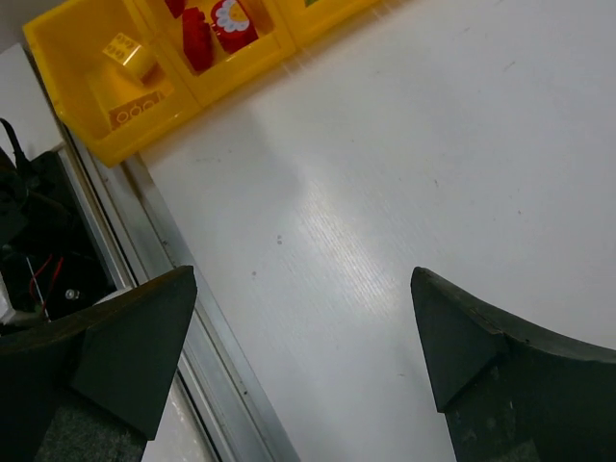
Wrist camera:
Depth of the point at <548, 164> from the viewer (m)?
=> 0.350 metres
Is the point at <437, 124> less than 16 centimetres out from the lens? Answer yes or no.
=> No
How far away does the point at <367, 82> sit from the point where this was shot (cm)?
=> 40.9 centimetres
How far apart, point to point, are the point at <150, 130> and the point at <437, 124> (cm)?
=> 29.9 centimetres
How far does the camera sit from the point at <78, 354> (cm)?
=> 7.8 centimetres
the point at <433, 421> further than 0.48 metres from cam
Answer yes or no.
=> No
